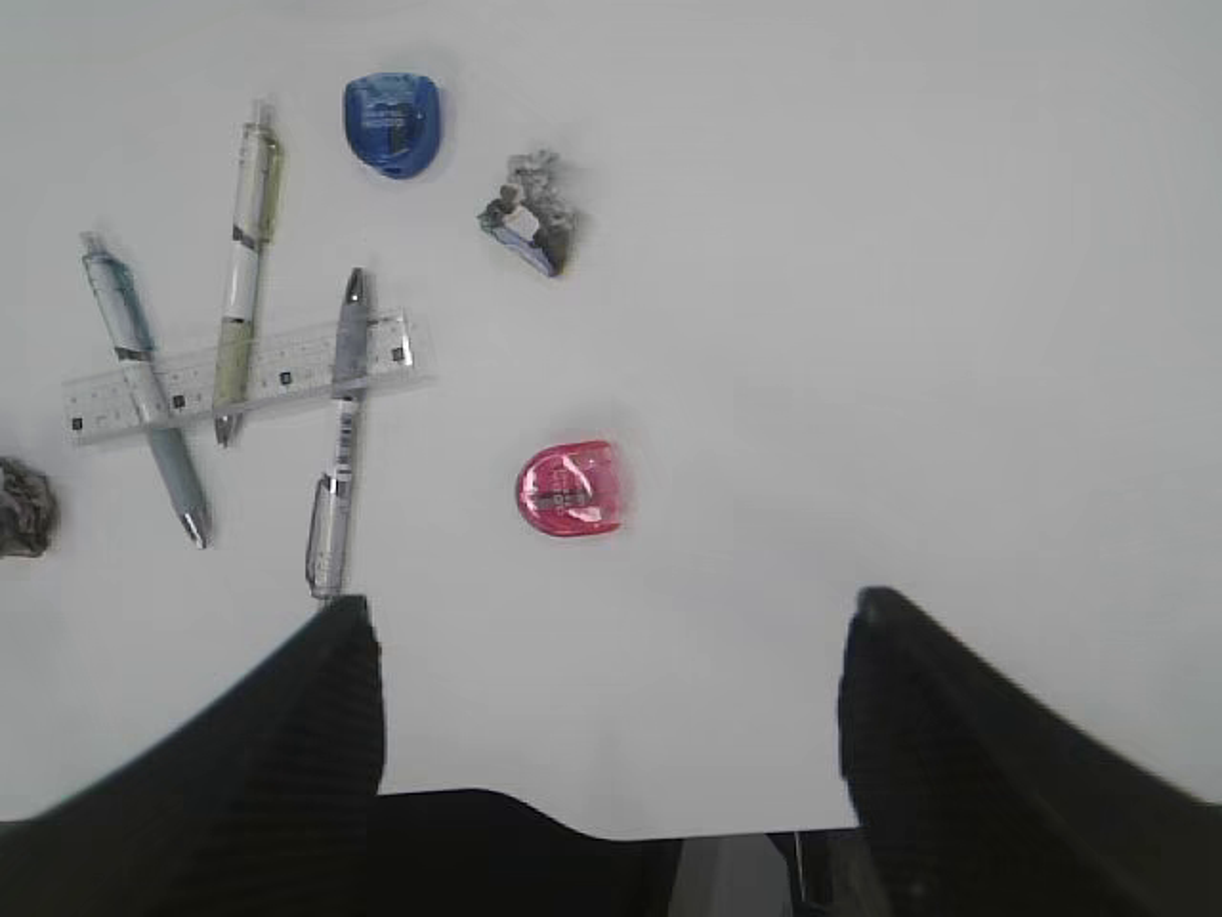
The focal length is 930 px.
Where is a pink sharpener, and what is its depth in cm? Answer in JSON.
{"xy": [569, 488], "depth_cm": 36.6}
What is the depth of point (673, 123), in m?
0.38
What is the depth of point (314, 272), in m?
0.40
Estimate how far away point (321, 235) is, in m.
0.40
